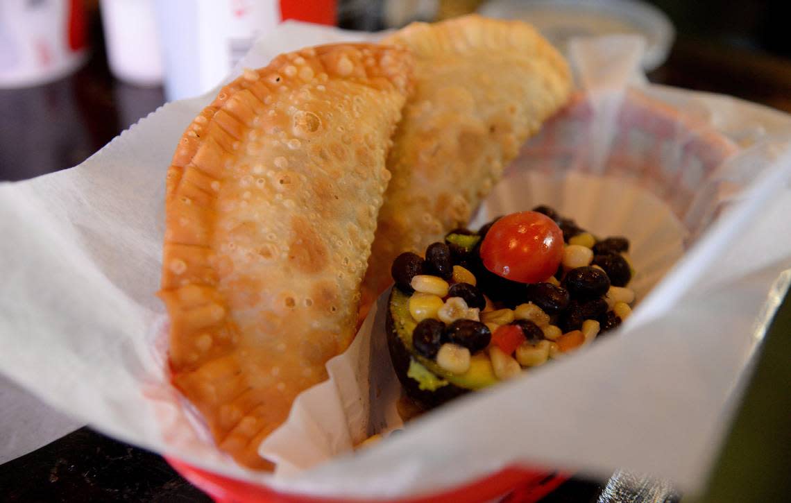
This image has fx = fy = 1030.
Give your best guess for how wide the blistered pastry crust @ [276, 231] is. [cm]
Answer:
approx. 6.4 cm
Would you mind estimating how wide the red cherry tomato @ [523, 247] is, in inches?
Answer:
approx. 0.9 in
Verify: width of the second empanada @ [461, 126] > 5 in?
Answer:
nope
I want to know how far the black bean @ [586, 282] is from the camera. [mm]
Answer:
approx. 330 mm
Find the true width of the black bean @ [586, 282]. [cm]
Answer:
approx. 1.0 cm
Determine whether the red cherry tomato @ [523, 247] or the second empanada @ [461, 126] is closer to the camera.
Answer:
the red cherry tomato
